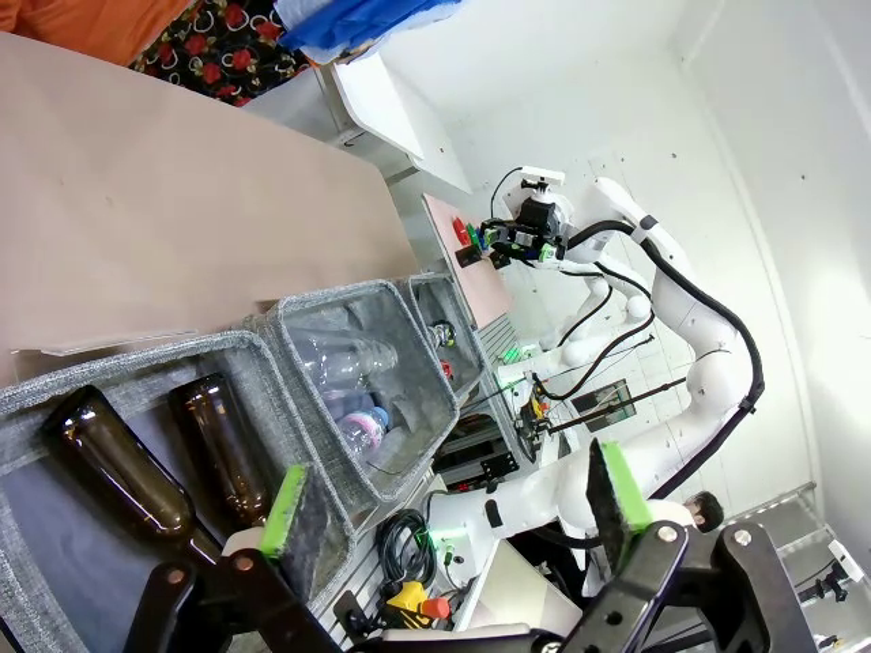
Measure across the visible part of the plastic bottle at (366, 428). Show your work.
True span ~ 4.8 cm
Edge pixels: (356, 410), (377, 445)
Apparent span = sqrt((377 - 356)**2 + (445 - 410)**2) = 41 px
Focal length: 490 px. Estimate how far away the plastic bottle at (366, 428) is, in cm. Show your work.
Depth = focal length * true span / apparent span = 490 * 4.8 / 41 = 57.4 cm
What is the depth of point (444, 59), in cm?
256.0
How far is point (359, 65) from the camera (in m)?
1.42
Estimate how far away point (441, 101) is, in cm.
302.8
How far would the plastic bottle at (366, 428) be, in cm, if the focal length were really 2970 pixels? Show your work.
Depth = focal length * true span / apparent span = 2970 * 4.8 / 41 = 347.7 cm
